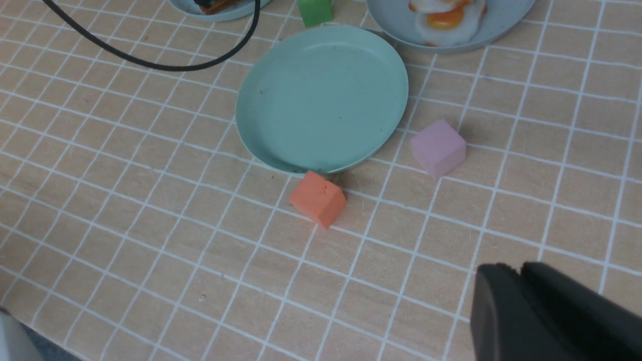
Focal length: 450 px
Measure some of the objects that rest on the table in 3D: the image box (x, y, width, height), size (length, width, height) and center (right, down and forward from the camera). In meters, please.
1. purple block: [411, 120, 55, 60]; [0.041, 0.039, 0.035]; [0.108, -0.023, 0.417] m
2. orange block: [289, 171, 58, 58]; [0.040, 0.038, 0.034]; [-0.001, 0.023, 0.425] m
3. light green plate: [236, 26, 172, 147]; [0.181, 0.172, 0.015]; [0.000, -0.090, 0.493] m

